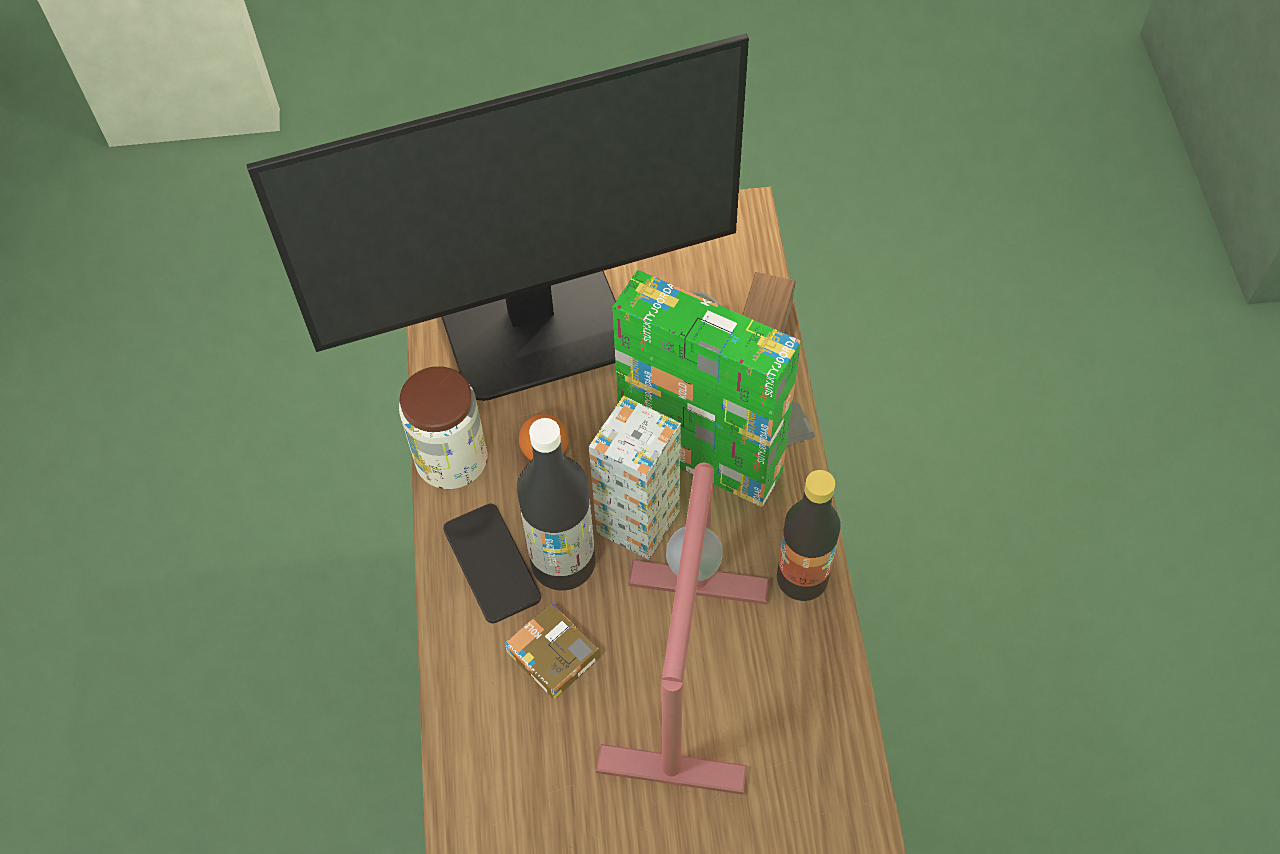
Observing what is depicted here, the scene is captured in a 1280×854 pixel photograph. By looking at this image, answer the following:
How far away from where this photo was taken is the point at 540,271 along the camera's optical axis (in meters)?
1.769

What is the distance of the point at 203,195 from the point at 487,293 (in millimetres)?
1333

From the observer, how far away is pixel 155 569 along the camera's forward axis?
2.466 m

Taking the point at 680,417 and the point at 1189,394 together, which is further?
the point at 1189,394

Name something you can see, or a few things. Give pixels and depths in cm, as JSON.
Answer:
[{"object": "box", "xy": [709, 381], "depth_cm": 156.5}, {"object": "bottle", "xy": [809, 540], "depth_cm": 155.0}]

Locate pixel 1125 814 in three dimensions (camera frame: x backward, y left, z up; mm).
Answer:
(-2230, -744, -594)

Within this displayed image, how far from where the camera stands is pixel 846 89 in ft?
9.826

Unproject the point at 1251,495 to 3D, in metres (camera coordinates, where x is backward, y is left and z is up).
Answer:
(-2.505, -1.052, -0.118)

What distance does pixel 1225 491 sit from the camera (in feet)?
8.233

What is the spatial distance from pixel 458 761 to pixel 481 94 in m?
1.769

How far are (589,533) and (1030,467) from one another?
3.882ft

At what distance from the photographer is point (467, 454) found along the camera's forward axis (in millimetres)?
1701

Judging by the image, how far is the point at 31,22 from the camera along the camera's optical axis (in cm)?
313.0

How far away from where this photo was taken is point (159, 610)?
242.8cm

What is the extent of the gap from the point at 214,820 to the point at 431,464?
34.89 inches

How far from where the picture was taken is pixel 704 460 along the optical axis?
67.57 inches

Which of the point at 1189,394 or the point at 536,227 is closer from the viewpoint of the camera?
the point at 536,227

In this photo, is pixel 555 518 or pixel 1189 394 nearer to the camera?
pixel 555 518
